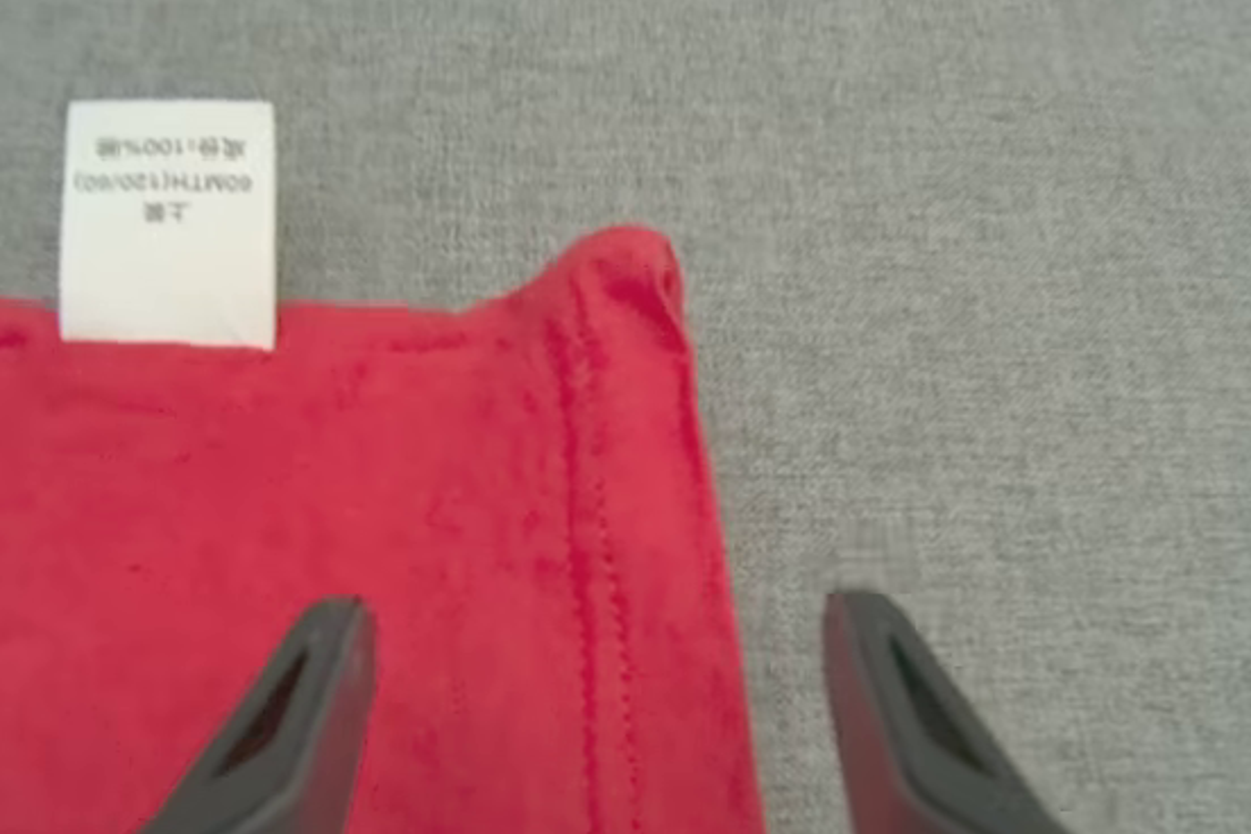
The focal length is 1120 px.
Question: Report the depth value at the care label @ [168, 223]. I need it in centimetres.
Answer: 14.1

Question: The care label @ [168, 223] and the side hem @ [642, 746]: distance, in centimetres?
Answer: 8.8

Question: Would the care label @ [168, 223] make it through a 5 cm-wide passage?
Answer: Yep

